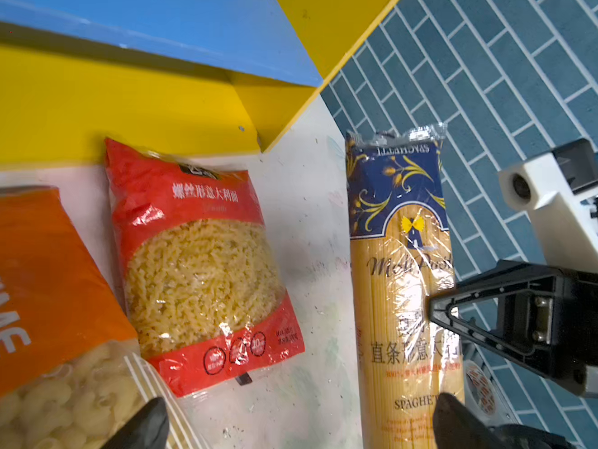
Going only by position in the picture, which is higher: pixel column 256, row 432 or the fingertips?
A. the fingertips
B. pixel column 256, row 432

A.

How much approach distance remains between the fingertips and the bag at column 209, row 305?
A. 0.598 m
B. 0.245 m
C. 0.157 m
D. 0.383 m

C.

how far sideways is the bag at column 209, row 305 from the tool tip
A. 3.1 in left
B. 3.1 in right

A.

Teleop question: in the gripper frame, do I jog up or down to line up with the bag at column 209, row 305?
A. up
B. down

B.

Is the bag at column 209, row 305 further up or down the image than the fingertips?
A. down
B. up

B.

